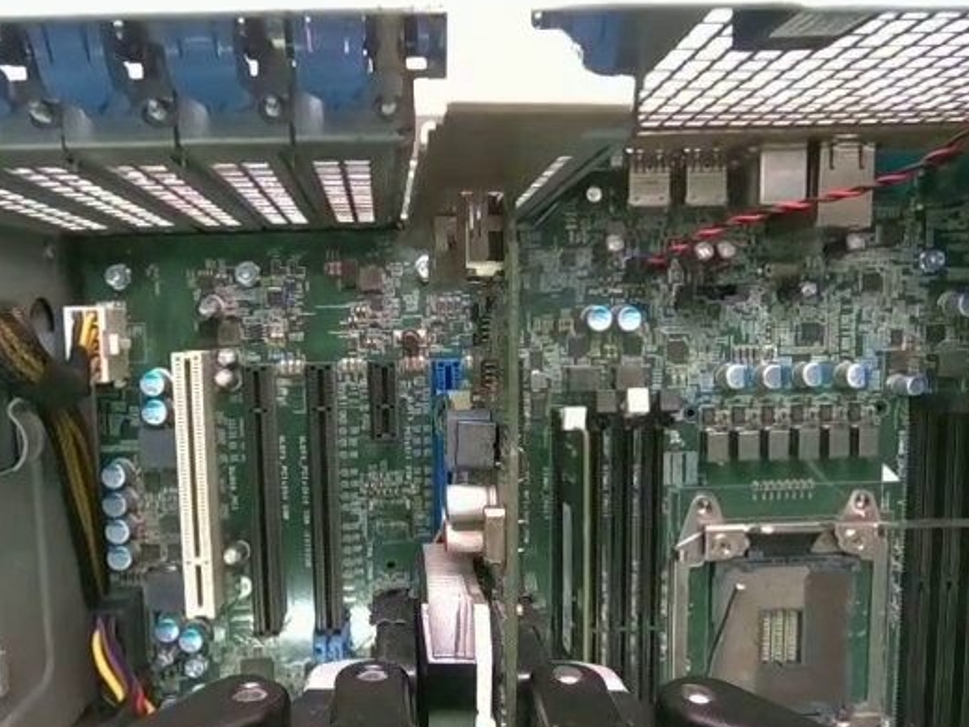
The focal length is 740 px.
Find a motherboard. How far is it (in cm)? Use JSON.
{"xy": [718, 396], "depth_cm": 24.9}
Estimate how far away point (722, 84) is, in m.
0.166
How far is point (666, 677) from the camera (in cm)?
25.5
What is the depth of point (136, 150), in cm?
13.3
